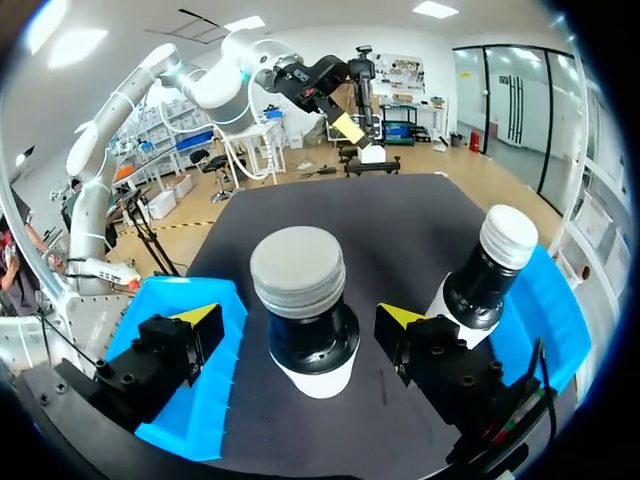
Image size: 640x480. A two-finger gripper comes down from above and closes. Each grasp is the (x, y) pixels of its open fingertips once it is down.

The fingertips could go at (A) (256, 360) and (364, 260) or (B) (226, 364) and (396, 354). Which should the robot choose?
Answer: A

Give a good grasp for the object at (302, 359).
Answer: [[245, 321], [368, 292]]

